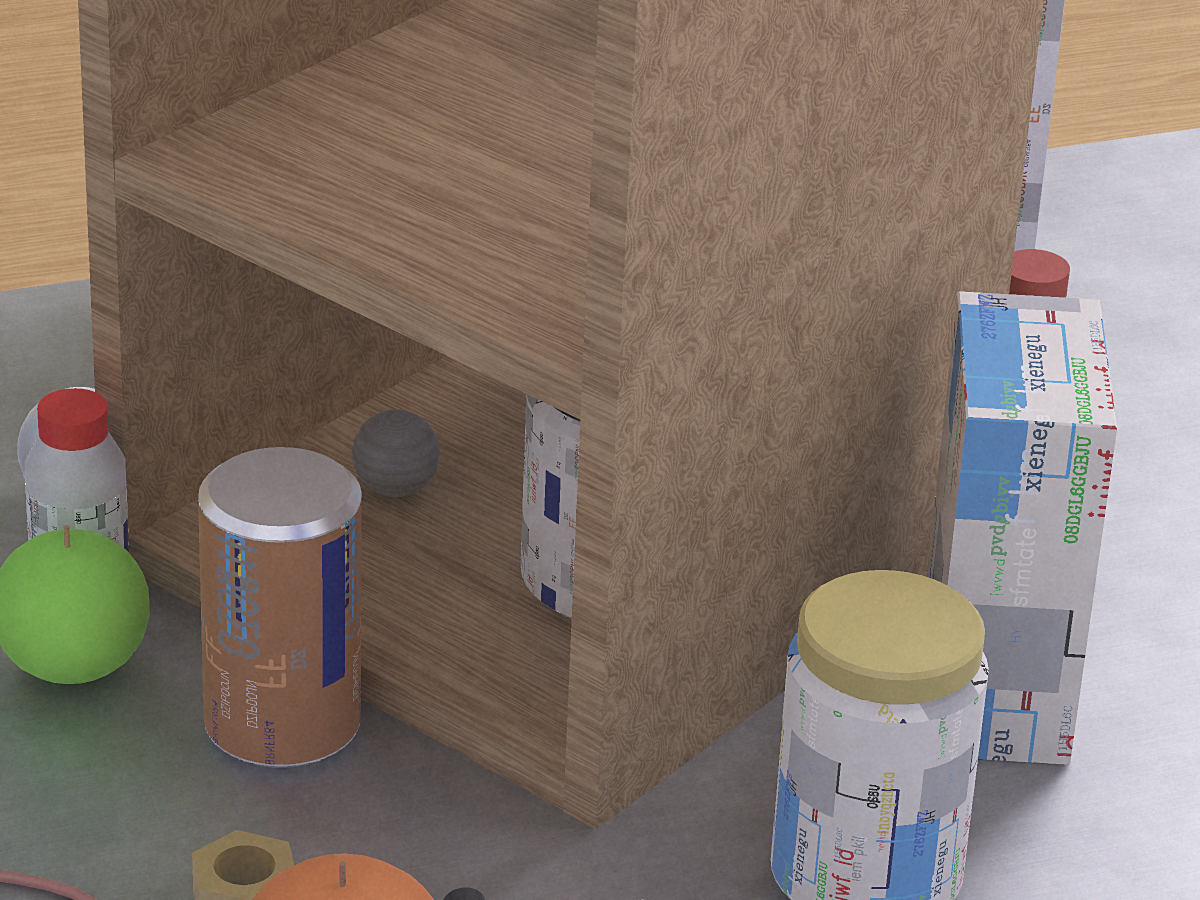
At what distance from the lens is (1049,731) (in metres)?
1.515

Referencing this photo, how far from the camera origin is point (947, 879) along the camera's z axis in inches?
56.07

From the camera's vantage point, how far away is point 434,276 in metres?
1.433

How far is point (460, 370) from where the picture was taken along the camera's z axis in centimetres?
173.7

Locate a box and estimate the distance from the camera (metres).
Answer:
[1026,505], 1.454 metres

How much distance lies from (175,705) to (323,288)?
0.206 m

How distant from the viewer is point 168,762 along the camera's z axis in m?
1.502

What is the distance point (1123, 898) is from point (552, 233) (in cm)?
35.4

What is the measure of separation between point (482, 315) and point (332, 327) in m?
0.269

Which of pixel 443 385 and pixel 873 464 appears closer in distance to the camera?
pixel 873 464

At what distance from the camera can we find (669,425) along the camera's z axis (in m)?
1.400

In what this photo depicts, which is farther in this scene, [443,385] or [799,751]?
[443,385]

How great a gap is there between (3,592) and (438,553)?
20.1 centimetres

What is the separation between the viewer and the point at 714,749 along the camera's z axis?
152.4cm

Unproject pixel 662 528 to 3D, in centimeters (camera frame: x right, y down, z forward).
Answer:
(2.5, 3.1, 142.6)

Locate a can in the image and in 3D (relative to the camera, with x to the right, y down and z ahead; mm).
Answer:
[281,606], at (-128, 63, 1452)

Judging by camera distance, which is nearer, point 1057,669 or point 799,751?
point 799,751

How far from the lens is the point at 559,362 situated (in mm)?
1382

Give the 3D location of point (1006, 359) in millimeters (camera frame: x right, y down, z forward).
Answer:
(166, -37, 1471)
